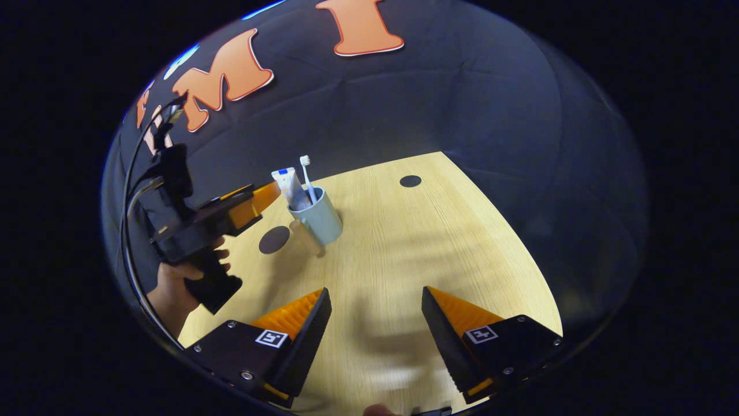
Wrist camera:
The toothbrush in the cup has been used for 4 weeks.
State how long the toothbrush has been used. 4 weeks
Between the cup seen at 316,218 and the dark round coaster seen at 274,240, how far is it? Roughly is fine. 17 centimeters
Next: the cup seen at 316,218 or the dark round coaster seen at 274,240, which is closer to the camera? the cup
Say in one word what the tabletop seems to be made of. Wood
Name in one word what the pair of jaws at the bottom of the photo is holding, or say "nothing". Nothing
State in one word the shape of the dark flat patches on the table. Round
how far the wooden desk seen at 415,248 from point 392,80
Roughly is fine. 43 centimeters
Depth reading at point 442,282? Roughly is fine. 22 centimeters
